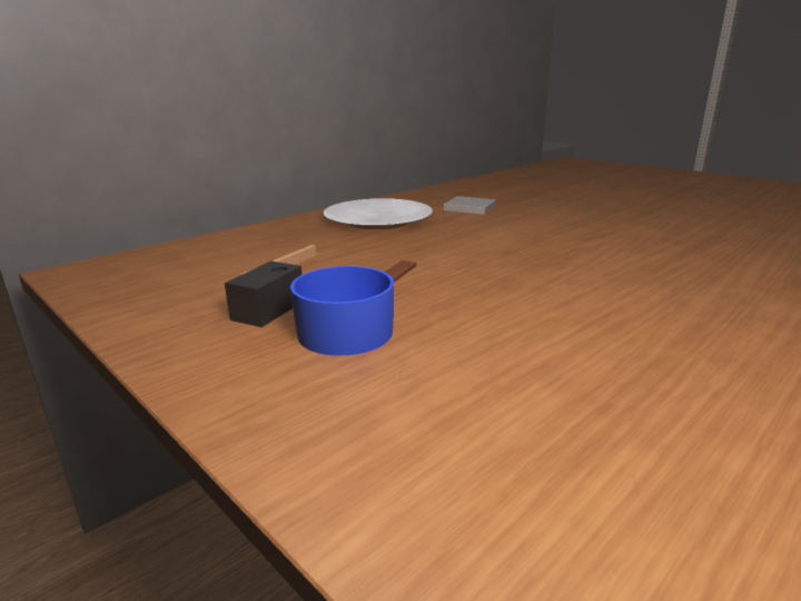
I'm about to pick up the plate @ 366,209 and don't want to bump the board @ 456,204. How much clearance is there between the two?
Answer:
54 mm
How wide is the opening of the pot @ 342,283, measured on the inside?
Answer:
111 mm
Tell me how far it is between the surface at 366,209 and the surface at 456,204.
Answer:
200 mm
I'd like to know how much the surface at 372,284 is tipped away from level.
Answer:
89°
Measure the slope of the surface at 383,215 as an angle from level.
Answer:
1°
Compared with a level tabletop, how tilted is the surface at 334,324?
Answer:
88°
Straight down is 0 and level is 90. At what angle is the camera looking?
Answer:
67°
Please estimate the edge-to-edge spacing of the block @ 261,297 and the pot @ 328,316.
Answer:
42 mm
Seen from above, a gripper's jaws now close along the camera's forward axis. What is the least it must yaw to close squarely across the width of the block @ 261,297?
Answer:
65°
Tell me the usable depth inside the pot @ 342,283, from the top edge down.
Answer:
60 mm
